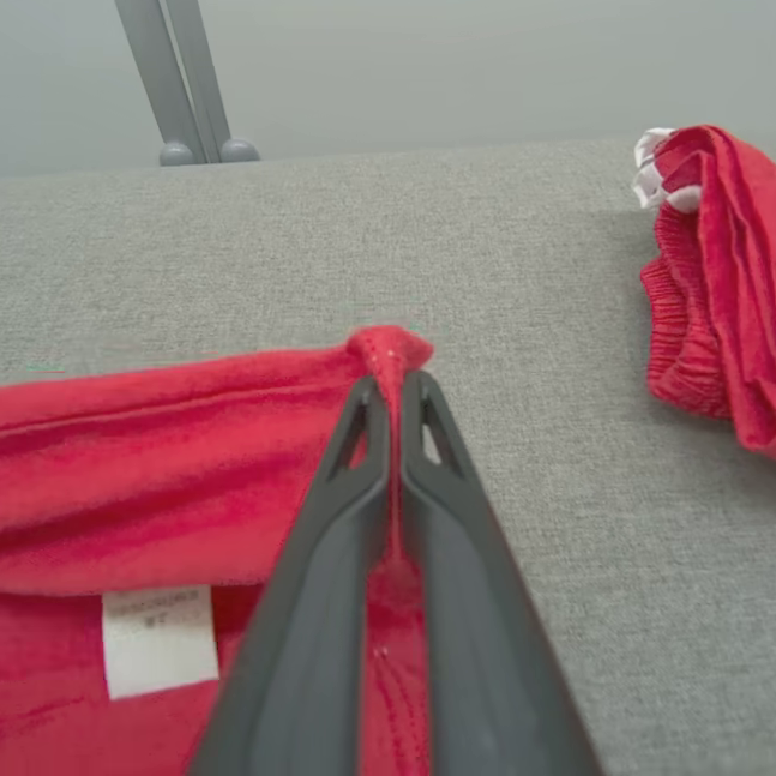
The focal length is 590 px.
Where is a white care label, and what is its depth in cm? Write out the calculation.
Location: (156, 621)
Edges: (103, 647), (214, 634)
Span in the image = sqrt((214 - 103)^2 + (647 - 634)^2) = 112 px
Real span ≈ 2.8 cm
Distance = focal length * real span / span in the image = 590 * 2.8 / 112 = 14.8 cm
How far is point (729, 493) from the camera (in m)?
0.18
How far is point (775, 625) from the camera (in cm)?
15.7
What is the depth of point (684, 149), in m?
0.23
